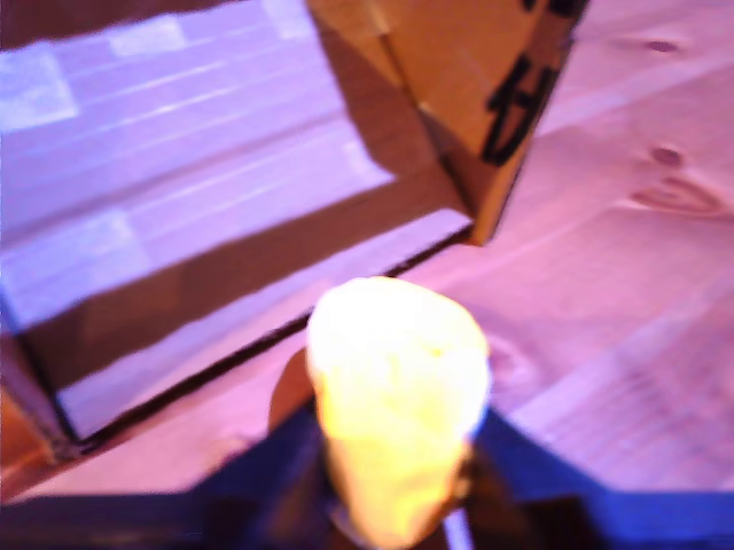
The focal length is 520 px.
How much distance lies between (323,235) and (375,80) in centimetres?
5.6

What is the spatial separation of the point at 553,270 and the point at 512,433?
3.91 inches

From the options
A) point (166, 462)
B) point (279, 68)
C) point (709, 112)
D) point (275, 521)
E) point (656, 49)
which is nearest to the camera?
point (275, 521)

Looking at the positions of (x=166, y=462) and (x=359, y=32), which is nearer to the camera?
(x=166, y=462)

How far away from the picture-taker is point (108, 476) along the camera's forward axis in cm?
12.7

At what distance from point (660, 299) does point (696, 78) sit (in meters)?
0.165

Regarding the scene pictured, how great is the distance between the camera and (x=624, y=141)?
0.234 m

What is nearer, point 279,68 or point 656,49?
point 279,68

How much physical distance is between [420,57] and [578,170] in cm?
9.1

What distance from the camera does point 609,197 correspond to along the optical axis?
0.685 feet

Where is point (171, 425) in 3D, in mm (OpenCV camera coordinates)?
(-52, 38, 136)

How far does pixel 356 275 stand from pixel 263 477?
8.6 cm

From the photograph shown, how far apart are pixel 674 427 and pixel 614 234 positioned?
0.249ft

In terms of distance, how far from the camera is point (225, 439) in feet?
0.444

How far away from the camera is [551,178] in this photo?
0.698 feet

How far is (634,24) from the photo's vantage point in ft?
1.005

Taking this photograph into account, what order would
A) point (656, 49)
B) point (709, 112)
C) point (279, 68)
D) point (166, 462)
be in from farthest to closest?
point (656, 49), point (709, 112), point (279, 68), point (166, 462)

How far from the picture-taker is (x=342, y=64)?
0.167 meters

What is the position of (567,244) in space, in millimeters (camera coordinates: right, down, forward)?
(72, -13, 191)

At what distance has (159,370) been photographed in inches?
5.33

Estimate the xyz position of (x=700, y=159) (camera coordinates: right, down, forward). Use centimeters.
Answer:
(14.6, -5.3, 23.1)

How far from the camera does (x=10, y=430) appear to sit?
0.132 metres
